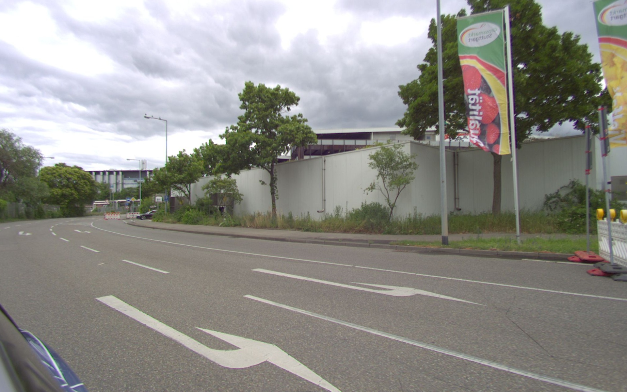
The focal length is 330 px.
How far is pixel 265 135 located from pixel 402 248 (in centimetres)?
1686

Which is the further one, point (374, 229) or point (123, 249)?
point (374, 229)

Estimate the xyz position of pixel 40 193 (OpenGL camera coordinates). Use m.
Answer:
(-45.49, 0.28, -55.38)

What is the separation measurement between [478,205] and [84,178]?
293ft

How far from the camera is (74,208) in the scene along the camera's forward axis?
3078 inches

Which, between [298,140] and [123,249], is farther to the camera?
[298,140]

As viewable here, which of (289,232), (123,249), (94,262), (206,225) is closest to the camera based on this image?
(94,262)

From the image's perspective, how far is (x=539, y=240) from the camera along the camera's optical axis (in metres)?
10.7

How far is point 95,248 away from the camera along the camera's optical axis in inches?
514

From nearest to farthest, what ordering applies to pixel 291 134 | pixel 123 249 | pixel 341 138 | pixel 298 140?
pixel 123 249 → pixel 298 140 → pixel 291 134 → pixel 341 138

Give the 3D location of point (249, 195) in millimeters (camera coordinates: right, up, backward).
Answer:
(-5079, -75, -27968)

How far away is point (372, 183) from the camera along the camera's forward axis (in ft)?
59.1

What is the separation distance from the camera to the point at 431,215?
1582 centimetres

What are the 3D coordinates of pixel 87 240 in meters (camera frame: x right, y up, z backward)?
(-11.21, -2.27, -16.51)

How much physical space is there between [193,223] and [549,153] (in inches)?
998

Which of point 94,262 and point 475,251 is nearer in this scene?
point 94,262

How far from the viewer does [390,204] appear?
16.6 meters

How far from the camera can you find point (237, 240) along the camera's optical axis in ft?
52.2

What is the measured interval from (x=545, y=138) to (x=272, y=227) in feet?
50.6

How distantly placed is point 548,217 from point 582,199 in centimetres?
291

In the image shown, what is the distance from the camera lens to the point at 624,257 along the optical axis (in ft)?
23.6

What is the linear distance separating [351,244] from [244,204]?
1796 cm

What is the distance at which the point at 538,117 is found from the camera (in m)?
15.0
